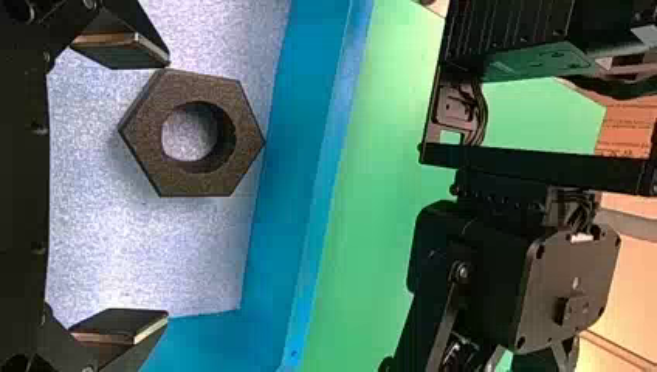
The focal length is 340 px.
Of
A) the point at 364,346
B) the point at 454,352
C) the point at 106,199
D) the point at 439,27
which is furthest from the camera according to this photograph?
the point at 364,346

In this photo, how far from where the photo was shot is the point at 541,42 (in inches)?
5.26

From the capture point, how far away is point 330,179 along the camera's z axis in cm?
25.0

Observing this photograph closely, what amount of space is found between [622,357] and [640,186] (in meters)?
2.322

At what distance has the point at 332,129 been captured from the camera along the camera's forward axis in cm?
24.0

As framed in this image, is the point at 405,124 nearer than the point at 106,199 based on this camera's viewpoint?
No

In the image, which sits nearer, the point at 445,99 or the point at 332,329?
the point at 445,99

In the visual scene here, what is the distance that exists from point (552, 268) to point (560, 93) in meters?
0.619

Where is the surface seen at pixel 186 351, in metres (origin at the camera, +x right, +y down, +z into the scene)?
(-0.119, 0.135, 0.275)

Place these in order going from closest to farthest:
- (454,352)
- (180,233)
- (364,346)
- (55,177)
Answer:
(454,352)
(55,177)
(180,233)
(364,346)

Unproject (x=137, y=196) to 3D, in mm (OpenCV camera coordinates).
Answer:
(-156, 6, 268)

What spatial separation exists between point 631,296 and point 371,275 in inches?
83.07

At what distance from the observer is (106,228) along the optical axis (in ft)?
0.858

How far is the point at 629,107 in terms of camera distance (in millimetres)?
2195

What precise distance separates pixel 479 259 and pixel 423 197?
1.124 ft

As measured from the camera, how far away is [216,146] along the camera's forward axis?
0.950 feet

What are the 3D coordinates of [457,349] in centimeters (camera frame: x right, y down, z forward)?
(5.4, 6.8, 14.0)

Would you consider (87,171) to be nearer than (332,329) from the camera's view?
Yes

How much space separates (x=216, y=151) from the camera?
0.287m

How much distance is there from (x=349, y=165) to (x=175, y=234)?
0.639 feet

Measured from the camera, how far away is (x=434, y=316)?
0.424 ft

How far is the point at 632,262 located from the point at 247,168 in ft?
7.757

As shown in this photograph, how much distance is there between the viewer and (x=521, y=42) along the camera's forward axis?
14.0cm
